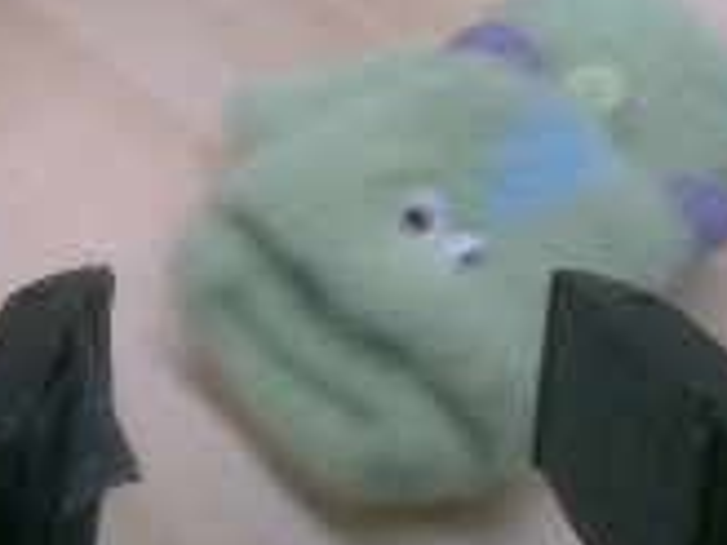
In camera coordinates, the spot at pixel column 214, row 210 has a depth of 16 cm.
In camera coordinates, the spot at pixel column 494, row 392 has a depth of 15 cm.
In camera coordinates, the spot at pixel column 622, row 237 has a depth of 16 cm.
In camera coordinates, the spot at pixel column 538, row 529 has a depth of 16 cm.
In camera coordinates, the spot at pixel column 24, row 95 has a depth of 19 cm.
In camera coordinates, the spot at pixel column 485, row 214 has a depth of 16 cm.
